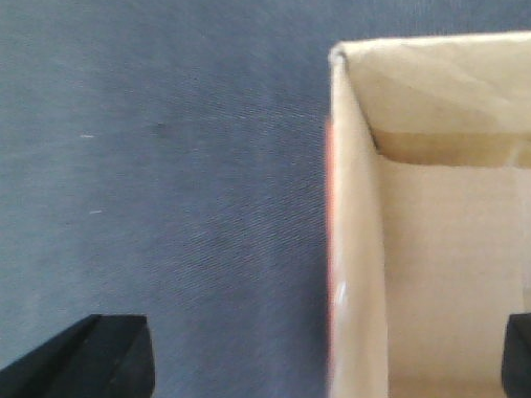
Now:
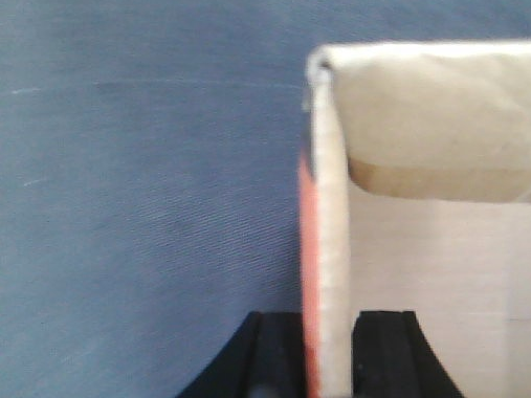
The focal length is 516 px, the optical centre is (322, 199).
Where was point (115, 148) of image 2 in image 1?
[164, 178]
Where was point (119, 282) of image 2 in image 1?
[169, 293]
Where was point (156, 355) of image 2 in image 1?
[202, 357]
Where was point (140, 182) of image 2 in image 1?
[185, 206]
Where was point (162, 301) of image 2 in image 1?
[206, 308]
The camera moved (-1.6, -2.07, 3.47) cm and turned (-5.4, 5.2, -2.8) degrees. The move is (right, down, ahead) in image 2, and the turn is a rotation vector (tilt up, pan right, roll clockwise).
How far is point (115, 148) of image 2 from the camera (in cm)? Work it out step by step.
Match in image 1: (164, 178)
Lens distortion: small
With the camera's turn undone = (164, 178) rotated by (5.4, -5.2, 2.8) degrees = (112, 118)
Parallax in y = 118 − 148 = -30 px
Pixels from centre = 118 − 199 = -81 px
Depth = (focal length × move down − pixels from centre × move ahead) ÷ parallax = (516 × (-2.07) − (-81) × 3.47) ÷ (-30) = (-1068.12 − (-281.07)) ÷ (-30) = -787.05 ÷ (-30) = 26.2 cm
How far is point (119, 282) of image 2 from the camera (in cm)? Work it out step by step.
Match in image 1: (169, 293)
Lens distortion: small
With the camera's turn undone = (169, 293) rotated by (5.4, -5.2, 2.8) degrees = (115, 237)
Parallax in y = 237 − 282 = -45 px
Pixels from centre = 237 − 199 = 38 px
Depth = (focal length × move down − pixels from centre × move ahead) ÷ parallax = (516 × (-2.07) − 38 × 3.47) ÷ (-45) = (-1068.12 − 131.86) ÷ (-45) = -1199.98 ÷ (-45) = 26.7 cm
